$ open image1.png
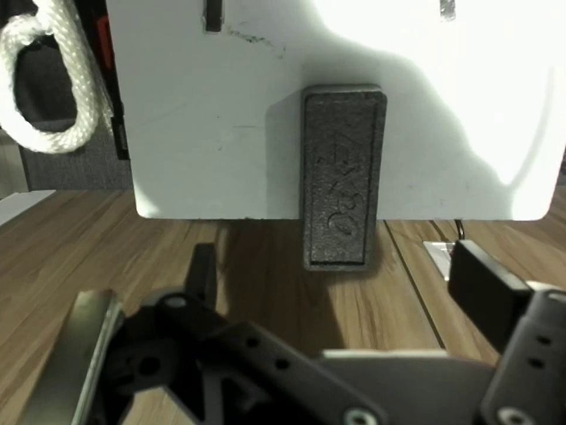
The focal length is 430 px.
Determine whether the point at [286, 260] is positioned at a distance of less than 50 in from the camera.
Yes.

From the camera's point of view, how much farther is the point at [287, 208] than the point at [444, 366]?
8.9 in.

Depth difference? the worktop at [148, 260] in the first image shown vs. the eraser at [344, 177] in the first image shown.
21.7 in.

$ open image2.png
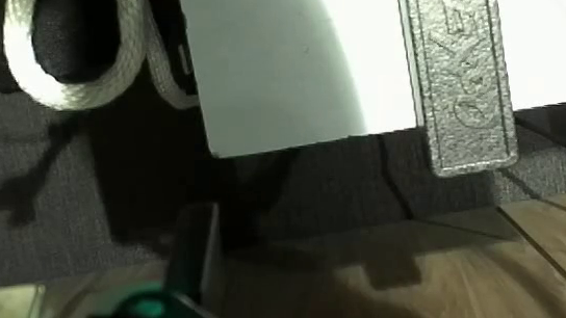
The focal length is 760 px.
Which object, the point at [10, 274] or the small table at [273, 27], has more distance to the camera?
The point at [10, 274].

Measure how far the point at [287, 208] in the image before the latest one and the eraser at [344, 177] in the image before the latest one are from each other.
2.1 in.

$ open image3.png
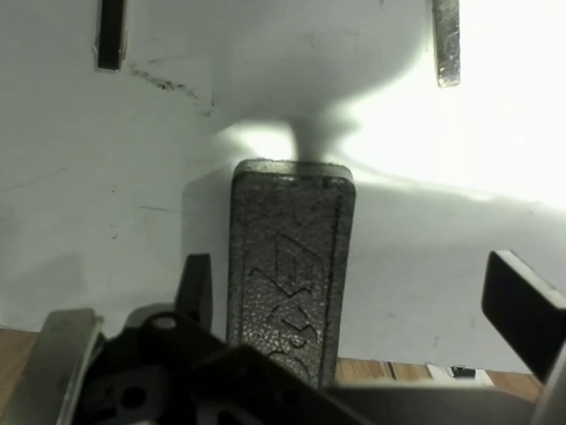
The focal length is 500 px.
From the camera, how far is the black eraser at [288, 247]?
8.2 in.

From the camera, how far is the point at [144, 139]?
8.9 in.

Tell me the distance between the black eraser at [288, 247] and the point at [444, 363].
3.9 in.

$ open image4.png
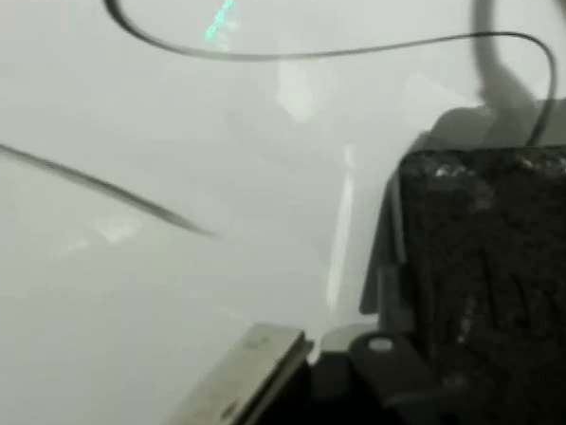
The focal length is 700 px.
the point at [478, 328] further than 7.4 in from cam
No.

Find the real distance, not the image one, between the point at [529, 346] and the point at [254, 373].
2.6 in.

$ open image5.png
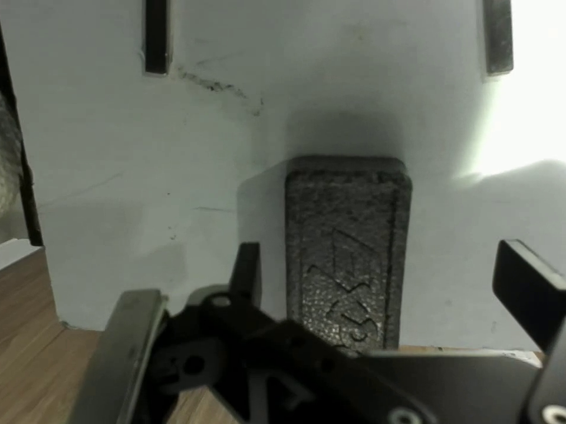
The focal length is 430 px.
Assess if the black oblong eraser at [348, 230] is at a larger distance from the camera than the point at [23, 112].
No.

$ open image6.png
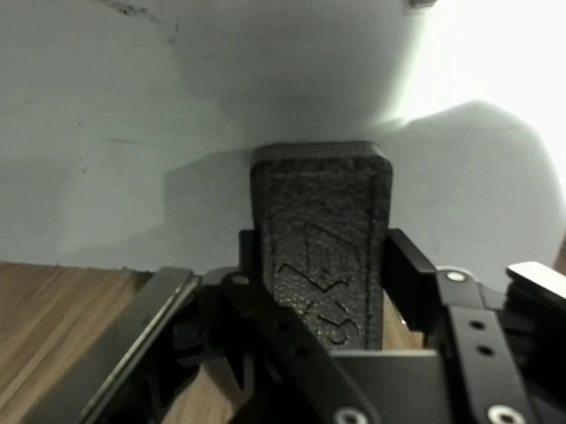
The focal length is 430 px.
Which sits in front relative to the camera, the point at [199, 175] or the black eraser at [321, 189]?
The black eraser at [321, 189].

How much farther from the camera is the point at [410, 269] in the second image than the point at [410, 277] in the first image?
11.8 in.

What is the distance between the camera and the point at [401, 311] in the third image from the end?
5.7 in.

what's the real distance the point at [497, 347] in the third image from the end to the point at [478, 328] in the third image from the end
0.2 in.

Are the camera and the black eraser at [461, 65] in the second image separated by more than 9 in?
Yes.

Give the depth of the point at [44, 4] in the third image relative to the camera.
8.5 in.

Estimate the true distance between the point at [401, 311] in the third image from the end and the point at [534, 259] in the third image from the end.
1.3 in.

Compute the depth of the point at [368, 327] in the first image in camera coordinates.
25.5 in.

